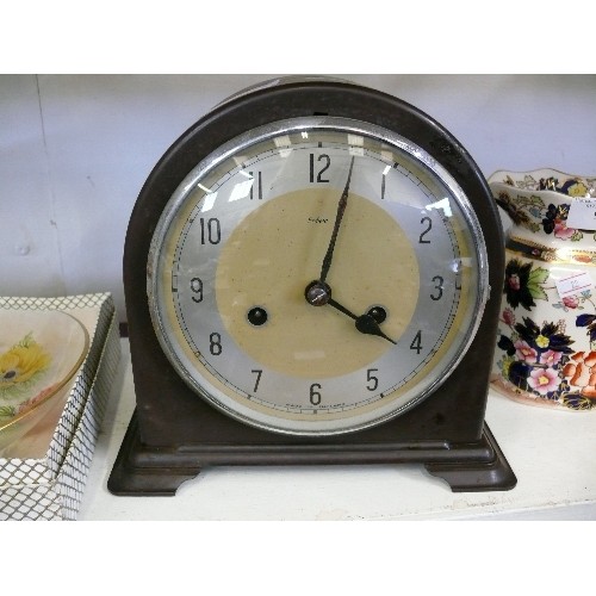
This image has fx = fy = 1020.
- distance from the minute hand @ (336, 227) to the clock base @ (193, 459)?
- 15.7 cm
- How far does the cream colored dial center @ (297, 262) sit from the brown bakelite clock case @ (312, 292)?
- 1.8 cm
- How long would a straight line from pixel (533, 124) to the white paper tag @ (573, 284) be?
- 15.5 cm
